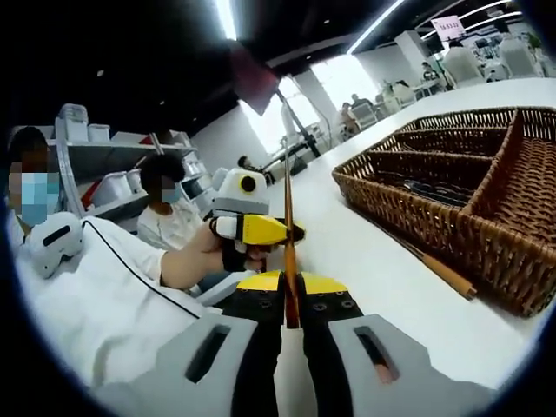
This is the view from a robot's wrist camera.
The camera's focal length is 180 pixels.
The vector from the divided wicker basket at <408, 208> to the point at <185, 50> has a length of 3.33 meters.
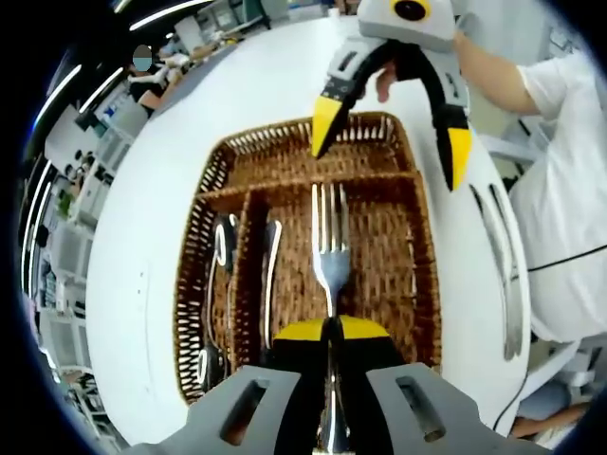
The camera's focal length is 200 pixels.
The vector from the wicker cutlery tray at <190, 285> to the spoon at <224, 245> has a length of 0.07 meters.
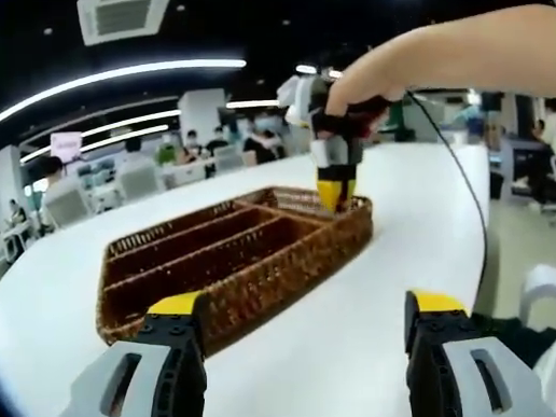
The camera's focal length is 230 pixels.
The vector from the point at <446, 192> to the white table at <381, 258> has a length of 0.30 meters.
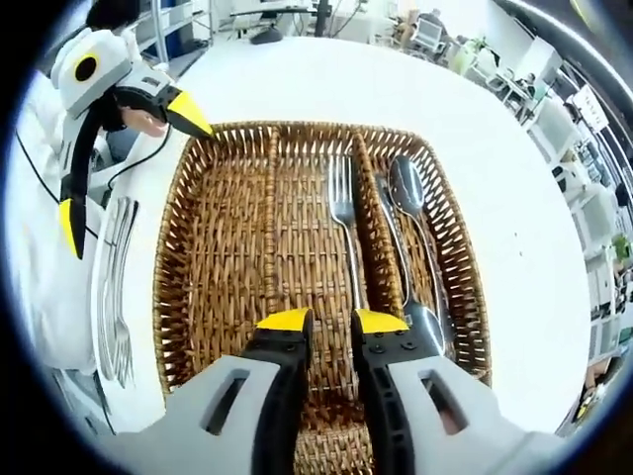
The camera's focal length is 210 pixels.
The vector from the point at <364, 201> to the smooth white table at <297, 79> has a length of 0.29 meters.
